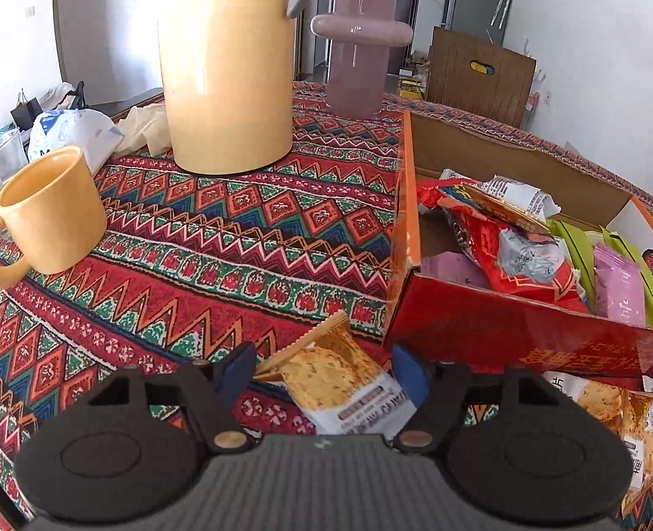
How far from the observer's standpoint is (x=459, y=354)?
166mm

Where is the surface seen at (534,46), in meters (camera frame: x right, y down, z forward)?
(1.442, -1.527, 1.440)

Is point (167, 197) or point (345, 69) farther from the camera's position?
point (345, 69)

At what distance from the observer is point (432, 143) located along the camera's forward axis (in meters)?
0.30

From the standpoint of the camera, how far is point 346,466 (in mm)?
52

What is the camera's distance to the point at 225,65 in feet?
0.74

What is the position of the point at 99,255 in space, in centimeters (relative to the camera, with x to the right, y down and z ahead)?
(-18.8, -0.9, 21.5)

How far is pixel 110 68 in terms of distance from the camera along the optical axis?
231.2 cm

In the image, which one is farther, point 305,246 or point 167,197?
point 167,197

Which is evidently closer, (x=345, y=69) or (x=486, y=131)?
(x=345, y=69)

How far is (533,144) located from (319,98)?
41.9cm

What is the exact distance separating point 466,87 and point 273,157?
986 millimetres

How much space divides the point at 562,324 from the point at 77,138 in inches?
17.53

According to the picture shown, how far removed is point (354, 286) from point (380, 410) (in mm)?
104

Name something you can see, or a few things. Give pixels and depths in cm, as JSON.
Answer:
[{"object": "cracker packet", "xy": [335, 381], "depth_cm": 12.7}, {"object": "patterned cloth", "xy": [227, 258], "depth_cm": 22.4}, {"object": "red snack box", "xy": [499, 330], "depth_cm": 14.2}]

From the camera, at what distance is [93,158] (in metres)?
0.28

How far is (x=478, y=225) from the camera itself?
0.629 ft

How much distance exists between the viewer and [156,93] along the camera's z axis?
46.2 centimetres
